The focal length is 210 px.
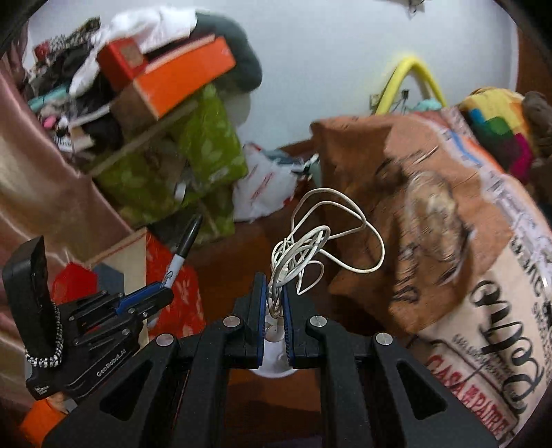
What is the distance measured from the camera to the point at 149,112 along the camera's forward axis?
29.1 centimetres

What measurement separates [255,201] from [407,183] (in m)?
0.674

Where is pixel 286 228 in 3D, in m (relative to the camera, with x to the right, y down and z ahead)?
(0.071, 0.000, 0.865)

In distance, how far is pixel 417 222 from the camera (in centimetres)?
23.7

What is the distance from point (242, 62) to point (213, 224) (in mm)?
625

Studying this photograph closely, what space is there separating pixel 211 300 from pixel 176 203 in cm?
38.6

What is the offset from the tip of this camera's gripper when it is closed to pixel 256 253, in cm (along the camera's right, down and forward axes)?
(-5.2, 6.2, 70.2)

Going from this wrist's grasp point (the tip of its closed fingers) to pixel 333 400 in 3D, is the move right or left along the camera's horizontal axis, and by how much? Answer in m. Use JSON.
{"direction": "right", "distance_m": 0.016}

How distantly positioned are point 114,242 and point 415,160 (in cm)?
83.3

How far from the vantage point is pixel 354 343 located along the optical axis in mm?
67

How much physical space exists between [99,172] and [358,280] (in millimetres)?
650

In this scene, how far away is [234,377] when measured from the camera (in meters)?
0.573

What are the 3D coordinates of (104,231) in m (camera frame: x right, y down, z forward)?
(-0.532, 0.009, 0.536)

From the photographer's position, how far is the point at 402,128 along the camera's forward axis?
0.287 meters

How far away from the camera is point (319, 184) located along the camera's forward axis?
2.561ft

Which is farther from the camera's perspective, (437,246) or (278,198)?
(278,198)

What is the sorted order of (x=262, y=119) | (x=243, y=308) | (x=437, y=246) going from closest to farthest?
(x=243, y=308), (x=437, y=246), (x=262, y=119)

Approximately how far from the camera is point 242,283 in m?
0.768

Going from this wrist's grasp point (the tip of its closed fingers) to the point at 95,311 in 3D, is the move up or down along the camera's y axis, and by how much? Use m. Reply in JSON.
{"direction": "down", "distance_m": 0.041}

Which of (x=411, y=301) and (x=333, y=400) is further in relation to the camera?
(x=411, y=301)

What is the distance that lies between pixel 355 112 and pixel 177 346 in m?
1.246

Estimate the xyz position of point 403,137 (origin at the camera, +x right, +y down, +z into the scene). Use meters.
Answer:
(0.224, -0.152, 0.279)

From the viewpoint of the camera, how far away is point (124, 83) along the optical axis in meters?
0.279

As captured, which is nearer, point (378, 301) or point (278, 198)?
point (378, 301)

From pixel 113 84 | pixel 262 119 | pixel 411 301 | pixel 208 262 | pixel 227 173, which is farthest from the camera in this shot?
pixel 262 119

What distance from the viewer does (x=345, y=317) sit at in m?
0.614

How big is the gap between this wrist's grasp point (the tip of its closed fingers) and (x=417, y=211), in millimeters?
231
